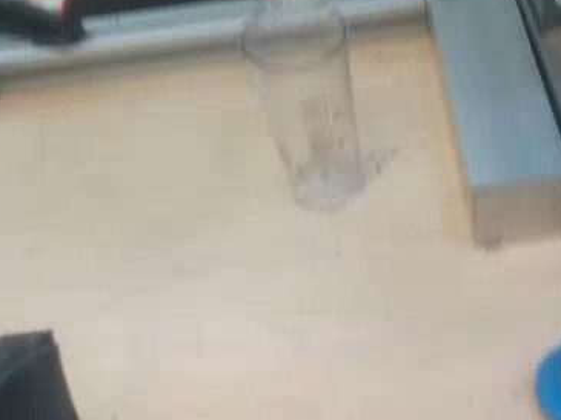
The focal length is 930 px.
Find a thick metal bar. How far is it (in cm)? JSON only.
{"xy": [511, 148], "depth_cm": 47.0}
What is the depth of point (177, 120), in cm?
57.9
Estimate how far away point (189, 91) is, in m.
0.596
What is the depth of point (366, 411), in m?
0.434
